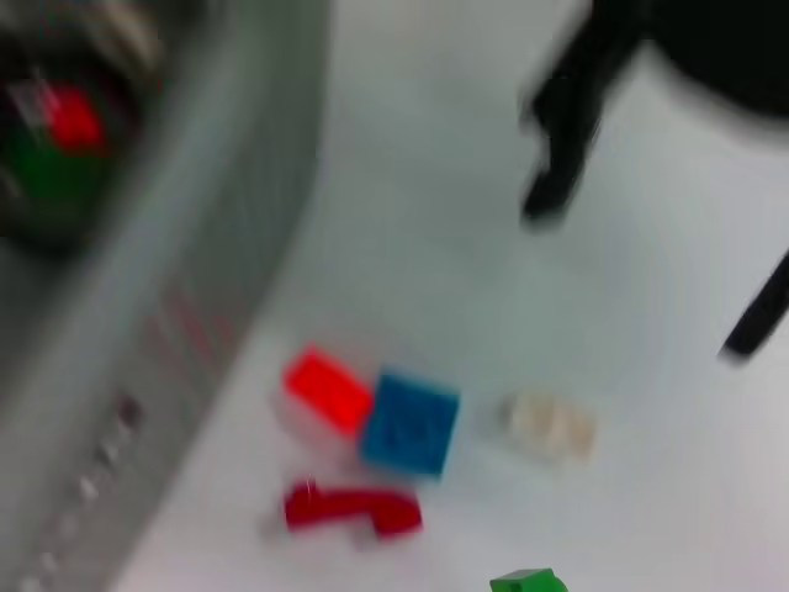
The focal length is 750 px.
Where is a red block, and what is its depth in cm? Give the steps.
Position in the image: (327, 389)
Edge pixels: (292, 362), (366, 417)
Size in pixels = √((366 - 292)² + (417 - 362)²) = 92 px
Physical size ≈ 3.4 cm
Depth = focal length × physical size / size in pixels = 750 × 3.4 / 92 = 27.7 cm
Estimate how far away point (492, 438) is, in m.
0.28
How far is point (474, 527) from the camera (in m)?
0.27
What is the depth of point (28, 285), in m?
0.28
